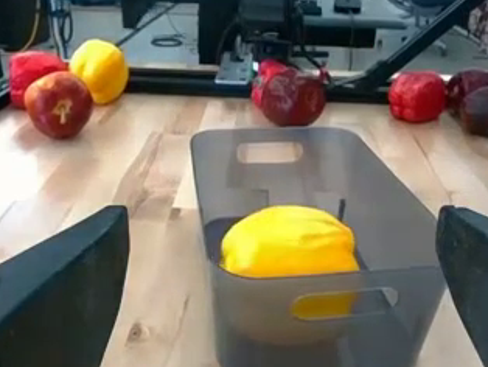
1. i wonder if the apple at (58, 97) is wider than 3 cm
Yep
2. closer to camera: the apple at (58, 97) or the yellow pepper at (100, 66)?
The apple
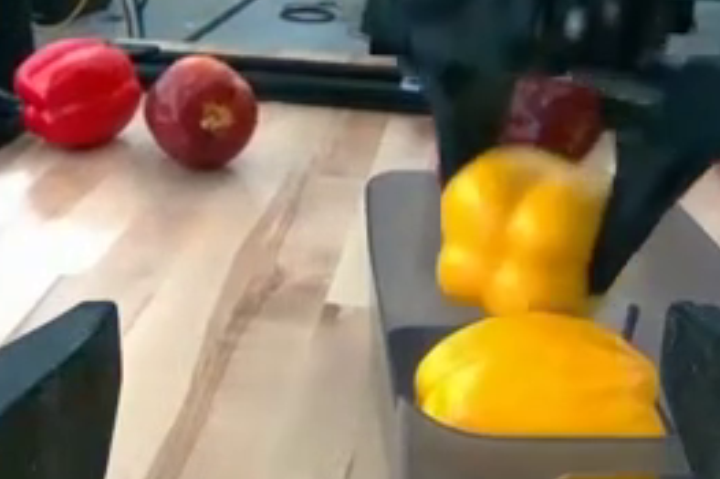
3. i wonder if the red bell pepper at (80, 94) is wider than 4.4 cm
Yep
4. closer to camera: the apple at (203, 110) or the yellow pepper at (524, 201)?
The yellow pepper
